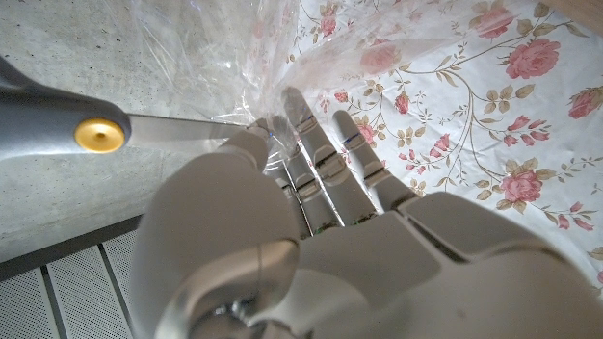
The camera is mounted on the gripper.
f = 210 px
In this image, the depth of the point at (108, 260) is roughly 112.9 cm.
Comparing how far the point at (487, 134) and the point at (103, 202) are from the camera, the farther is the point at (103, 202).
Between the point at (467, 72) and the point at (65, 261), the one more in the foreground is the point at (467, 72).
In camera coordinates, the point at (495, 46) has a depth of 41.4 cm.
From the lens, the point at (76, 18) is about 59.3 cm away.
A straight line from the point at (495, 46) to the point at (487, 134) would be 15.0 cm long.
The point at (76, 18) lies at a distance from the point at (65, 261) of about 109.6 cm.
